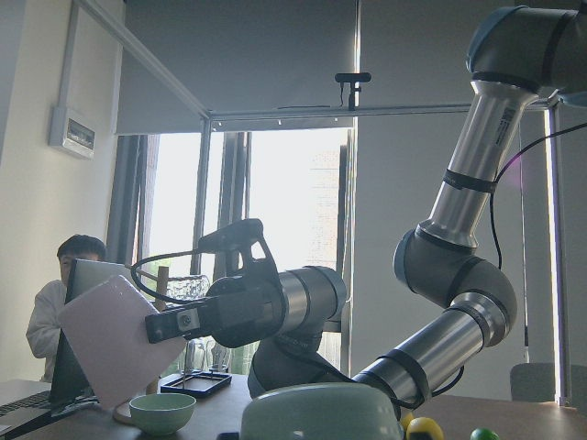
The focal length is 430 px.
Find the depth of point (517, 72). 0.6 m.
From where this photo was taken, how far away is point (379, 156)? 2.6 m.
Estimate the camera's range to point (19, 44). 2.3 m.
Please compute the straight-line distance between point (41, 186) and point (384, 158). 2.0 m.
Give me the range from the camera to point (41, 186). 2.5 m.
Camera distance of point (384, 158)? 2.6 m.
